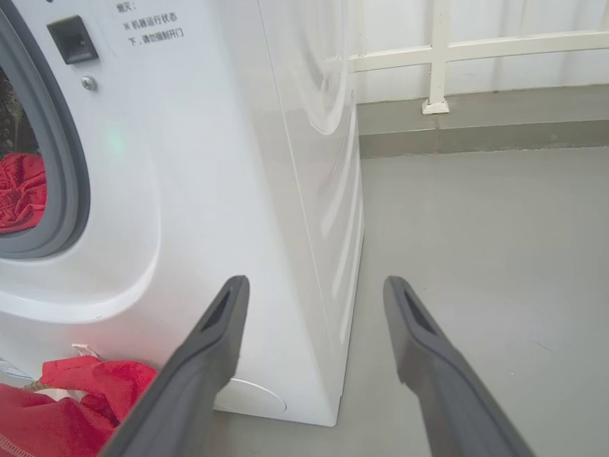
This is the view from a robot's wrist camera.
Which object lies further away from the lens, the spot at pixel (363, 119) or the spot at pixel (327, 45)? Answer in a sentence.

In this photo, of the spot at pixel (363, 119) and the spot at pixel (327, 45), the more distant one is the spot at pixel (363, 119).

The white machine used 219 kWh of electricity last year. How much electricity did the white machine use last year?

219 kWh

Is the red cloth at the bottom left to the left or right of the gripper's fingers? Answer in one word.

Left

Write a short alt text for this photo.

Gripper near a front-loading washer

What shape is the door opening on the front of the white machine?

Round

